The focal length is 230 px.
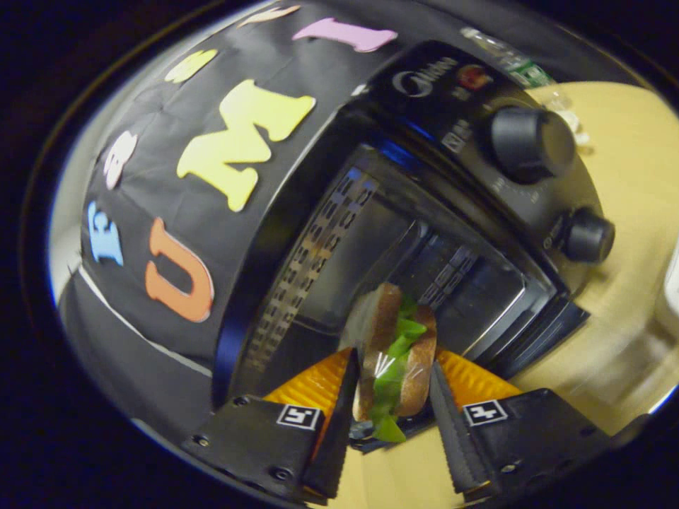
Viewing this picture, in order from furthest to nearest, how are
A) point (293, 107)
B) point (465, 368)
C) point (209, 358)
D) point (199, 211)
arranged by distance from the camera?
point (209, 358)
point (199, 211)
point (293, 107)
point (465, 368)

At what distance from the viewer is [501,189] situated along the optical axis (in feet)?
0.216

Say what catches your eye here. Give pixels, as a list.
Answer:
- electric oven (426,234)

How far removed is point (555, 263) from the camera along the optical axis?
0.077 meters

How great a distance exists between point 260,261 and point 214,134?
23.65 inches

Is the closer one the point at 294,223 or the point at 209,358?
the point at 294,223

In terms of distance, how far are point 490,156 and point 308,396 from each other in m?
0.126

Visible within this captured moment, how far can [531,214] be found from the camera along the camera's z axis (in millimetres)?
68

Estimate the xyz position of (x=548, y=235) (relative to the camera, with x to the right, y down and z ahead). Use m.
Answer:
(0.094, -0.011, 0.071)

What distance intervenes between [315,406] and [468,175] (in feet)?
0.364

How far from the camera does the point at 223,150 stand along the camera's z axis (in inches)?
18.58

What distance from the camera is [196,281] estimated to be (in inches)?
22.86

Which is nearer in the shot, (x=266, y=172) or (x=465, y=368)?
(x=465, y=368)

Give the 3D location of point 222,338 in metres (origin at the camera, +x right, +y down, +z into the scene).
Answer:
(-0.070, 0.052, 0.110)

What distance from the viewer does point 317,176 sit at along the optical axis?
78 mm

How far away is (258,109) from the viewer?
1.423 ft

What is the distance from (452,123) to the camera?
0.058 metres

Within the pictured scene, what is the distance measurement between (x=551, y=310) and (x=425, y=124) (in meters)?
0.146
